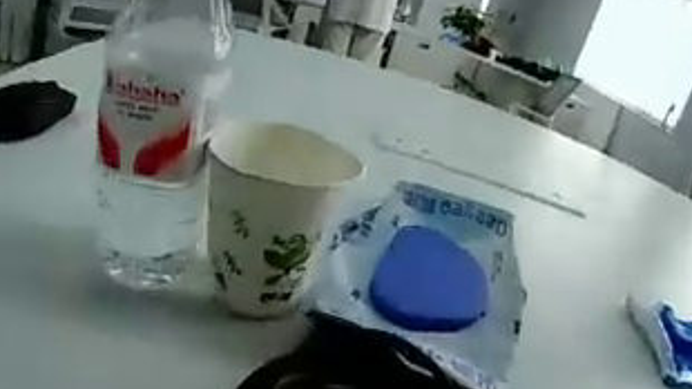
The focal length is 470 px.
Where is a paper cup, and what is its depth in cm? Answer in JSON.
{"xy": [295, 200], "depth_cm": 18.7}
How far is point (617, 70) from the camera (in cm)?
358.7
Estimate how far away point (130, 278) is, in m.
0.214
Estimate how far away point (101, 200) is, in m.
0.193
